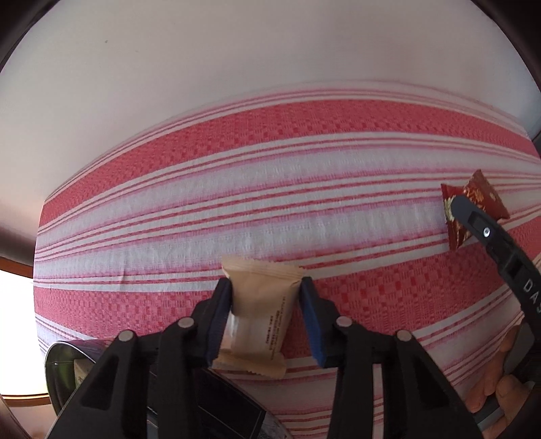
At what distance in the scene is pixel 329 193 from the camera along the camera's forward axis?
0.485 ft

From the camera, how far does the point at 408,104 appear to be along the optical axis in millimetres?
164

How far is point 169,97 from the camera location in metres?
0.215

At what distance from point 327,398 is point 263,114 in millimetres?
252

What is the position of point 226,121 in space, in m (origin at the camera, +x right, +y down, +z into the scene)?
(-0.039, -0.113, 0.192)

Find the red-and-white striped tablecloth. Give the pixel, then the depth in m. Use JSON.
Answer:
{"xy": [270, 189], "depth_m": 0.157}

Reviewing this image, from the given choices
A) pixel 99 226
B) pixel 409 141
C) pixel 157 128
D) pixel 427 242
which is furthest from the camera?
pixel 157 128

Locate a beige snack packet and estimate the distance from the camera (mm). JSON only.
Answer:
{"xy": [262, 311], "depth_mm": 111}

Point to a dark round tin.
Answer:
(64, 358)

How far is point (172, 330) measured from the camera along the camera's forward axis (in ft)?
0.227

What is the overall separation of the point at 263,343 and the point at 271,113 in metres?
0.199

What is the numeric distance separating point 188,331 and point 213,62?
266 mm

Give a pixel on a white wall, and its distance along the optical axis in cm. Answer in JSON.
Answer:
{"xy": [236, 68], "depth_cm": 19.6}

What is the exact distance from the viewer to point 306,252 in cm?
14.0

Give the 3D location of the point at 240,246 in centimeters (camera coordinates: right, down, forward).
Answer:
(-1.7, 1.1, 14.9)

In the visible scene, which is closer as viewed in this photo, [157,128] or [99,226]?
[99,226]

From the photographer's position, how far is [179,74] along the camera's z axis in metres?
0.185

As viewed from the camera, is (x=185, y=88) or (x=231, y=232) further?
(x=185, y=88)

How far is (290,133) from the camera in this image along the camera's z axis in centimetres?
17.1

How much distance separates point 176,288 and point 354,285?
0.433ft

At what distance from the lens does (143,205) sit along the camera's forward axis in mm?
179
